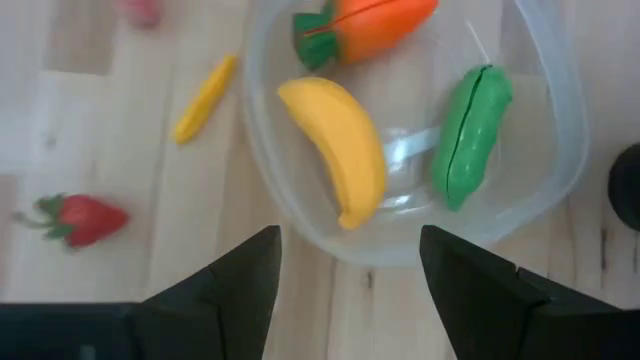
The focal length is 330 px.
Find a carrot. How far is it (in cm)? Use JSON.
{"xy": [369, 24], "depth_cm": 17.7}
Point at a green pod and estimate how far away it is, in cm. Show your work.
Pixel: (468, 135)
Edges: (444, 201), (493, 65)
Apparent span = sqrt((493 - 444)^2 + (201 - 65)^2) = 145 px
Physical span: about 8.5 cm
Depth = focal length * physical span / apparent span = 330 * 8.5 / 145 = 19.3 cm
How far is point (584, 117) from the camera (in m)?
0.21
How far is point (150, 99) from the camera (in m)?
0.22
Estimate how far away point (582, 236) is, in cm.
21.2
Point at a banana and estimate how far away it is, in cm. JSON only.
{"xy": [338, 163], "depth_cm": 18.1}
